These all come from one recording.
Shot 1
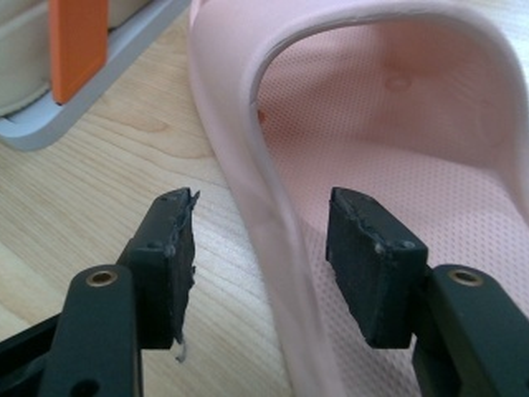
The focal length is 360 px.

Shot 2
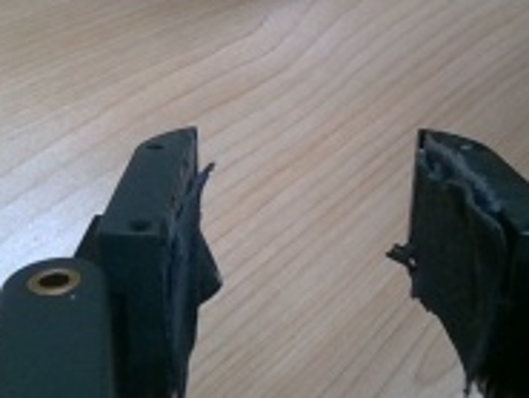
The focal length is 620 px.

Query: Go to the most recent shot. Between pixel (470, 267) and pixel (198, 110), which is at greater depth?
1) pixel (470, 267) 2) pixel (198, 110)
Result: 2) pixel (198, 110)
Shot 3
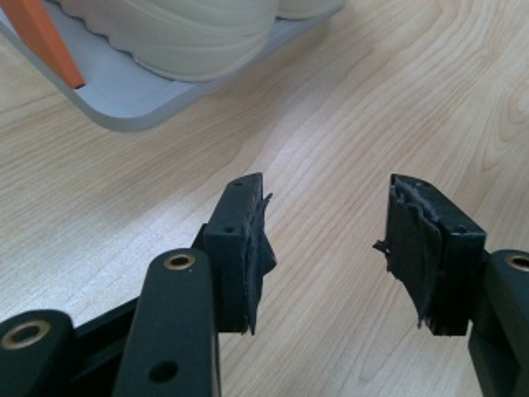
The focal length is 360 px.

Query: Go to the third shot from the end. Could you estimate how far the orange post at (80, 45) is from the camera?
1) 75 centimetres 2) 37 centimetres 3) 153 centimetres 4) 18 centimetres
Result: 4) 18 centimetres
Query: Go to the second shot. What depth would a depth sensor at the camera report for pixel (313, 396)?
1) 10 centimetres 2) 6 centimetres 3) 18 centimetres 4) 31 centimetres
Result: 3) 18 centimetres
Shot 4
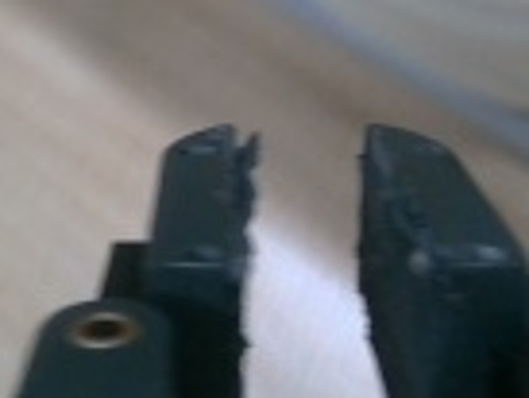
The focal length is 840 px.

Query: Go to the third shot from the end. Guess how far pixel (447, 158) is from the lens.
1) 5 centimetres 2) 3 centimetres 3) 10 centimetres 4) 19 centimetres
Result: 3) 10 centimetres
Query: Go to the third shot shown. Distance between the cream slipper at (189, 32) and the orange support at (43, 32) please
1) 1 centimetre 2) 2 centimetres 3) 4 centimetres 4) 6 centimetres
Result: 4) 6 centimetres
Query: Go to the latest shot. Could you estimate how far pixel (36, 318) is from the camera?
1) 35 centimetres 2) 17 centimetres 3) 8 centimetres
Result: 2) 17 centimetres
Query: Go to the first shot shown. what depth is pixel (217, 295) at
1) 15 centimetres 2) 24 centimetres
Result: 1) 15 centimetres
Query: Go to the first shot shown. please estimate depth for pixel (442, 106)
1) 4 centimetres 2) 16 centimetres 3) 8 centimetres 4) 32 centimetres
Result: 2) 16 centimetres
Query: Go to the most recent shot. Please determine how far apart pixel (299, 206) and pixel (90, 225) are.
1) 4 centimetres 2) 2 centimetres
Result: 1) 4 centimetres
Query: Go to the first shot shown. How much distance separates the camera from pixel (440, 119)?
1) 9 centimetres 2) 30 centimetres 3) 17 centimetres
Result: 3) 17 centimetres
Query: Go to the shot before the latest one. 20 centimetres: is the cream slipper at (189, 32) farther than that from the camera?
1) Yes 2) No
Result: 2) No
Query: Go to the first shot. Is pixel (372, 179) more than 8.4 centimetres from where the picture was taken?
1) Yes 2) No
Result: 1) Yes
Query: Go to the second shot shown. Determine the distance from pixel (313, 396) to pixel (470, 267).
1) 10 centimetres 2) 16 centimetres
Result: 1) 10 centimetres
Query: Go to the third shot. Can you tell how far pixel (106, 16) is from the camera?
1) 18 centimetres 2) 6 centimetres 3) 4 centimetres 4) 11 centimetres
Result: 1) 18 centimetres
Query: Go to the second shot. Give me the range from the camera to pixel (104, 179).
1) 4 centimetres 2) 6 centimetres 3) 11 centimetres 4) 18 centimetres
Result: 4) 18 centimetres
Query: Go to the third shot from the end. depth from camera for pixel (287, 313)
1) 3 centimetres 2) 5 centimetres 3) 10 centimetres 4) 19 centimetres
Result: 4) 19 centimetres
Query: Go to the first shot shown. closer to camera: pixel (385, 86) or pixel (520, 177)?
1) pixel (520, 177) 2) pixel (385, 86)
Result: 1) pixel (520, 177)
